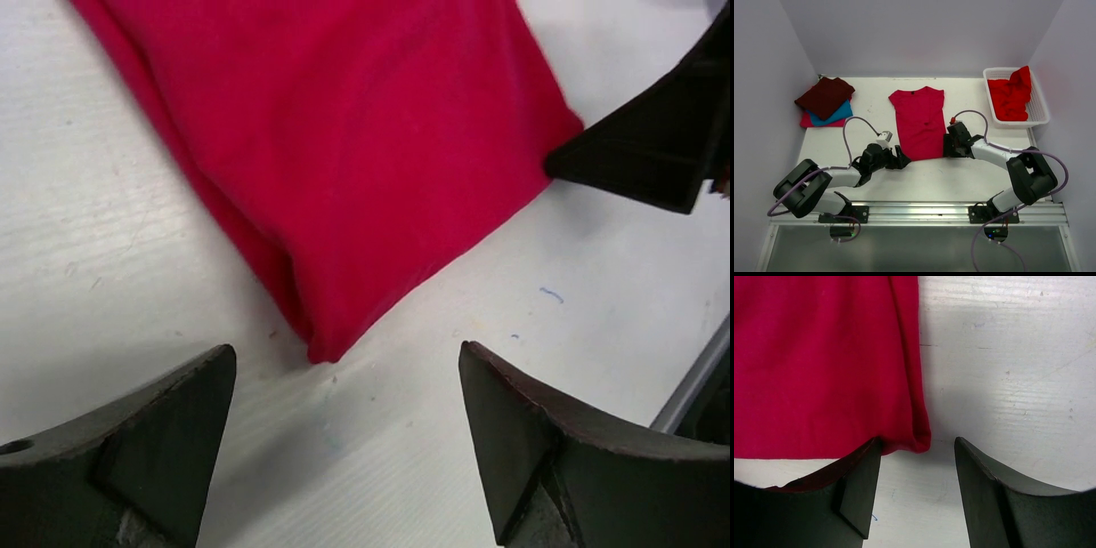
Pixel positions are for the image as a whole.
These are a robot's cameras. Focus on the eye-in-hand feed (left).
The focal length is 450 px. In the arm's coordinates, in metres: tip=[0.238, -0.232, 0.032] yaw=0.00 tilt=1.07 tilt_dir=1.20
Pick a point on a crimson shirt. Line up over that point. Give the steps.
Crimson shirt: pixel (343, 149)
Spot straight below the gripper: (325, 349)
Offset right in the picture ≈ 0.010 m
Offset up in the picture ≈ 0.080 m
Picture right, in the arm's axes = (cos(yaw), sin(yaw)) = (cos(0.00), sin(0.00)) = (1.000, 0.000)
Picture up, in the arm's axes = (-sin(yaw), cos(yaw)) = (0.000, 1.000)
Move = offset right × picture right + offset up × picture up = 0.010 × (1.000, 0.000) + 0.080 × (0.000, 1.000) = (0.010, 0.080) m
Goal = tip + move = (0.238, -0.232) + (0.010, 0.080) = (0.248, -0.152) m
Length of the move = √(0.010² + 0.080²) = 0.081 m
Lined up before the move (within 0.02 m)? 0.081 ≥ 0.02, so no
